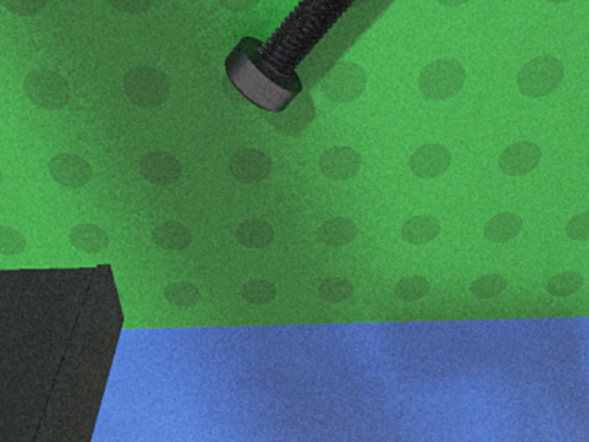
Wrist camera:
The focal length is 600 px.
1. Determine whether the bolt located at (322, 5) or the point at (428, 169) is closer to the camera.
the bolt located at (322, 5)
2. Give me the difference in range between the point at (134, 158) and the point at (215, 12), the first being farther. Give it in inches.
1.3 inches
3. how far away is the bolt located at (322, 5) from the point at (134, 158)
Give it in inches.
3.4 inches
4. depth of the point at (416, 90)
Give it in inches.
7.6 inches
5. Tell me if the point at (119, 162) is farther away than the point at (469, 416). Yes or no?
no
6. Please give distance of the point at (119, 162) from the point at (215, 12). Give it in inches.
2.5 inches
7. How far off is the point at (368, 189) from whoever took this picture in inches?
8.6 inches
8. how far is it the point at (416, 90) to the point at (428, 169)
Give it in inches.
1.3 inches
